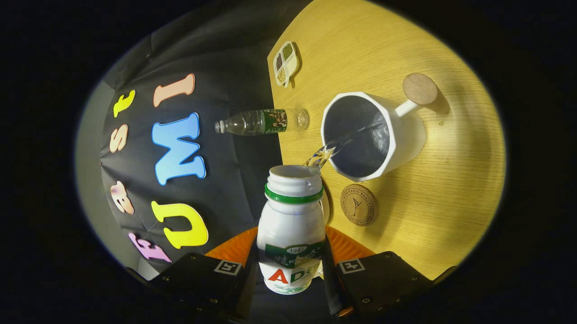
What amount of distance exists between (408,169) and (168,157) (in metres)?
0.853

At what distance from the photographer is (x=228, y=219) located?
24.19 inches

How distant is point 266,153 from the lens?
66.9cm

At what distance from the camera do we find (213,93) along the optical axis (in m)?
0.588

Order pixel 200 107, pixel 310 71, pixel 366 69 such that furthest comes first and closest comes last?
1. pixel 200 107
2. pixel 310 71
3. pixel 366 69

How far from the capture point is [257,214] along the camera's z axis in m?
0.654

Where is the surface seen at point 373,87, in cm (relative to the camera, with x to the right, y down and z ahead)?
(12.0, -13.6, 16.2)

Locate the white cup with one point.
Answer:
(367, 135)

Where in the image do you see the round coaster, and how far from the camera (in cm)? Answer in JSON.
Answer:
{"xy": [359, 204], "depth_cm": 25.5}

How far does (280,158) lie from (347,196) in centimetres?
45.0

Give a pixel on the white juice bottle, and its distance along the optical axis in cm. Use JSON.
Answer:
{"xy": [292, 229], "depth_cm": 9.1}

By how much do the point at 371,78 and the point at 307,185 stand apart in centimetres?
21.0

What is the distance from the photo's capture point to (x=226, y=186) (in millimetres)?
618

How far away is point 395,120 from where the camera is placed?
74mm

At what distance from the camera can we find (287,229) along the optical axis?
0.091 m

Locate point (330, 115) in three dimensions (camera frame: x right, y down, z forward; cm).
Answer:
(3.6, -5.8, 13.0)

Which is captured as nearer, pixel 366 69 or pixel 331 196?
pixel 366 69

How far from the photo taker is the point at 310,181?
9.3 cm

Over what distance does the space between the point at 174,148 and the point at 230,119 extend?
52.1 cm

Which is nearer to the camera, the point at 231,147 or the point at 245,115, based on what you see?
the point at 245,115
